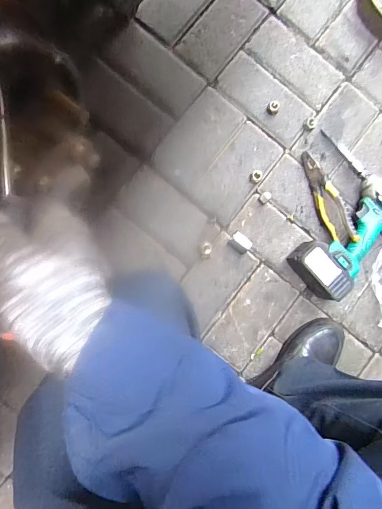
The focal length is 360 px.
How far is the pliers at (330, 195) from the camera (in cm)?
69.3
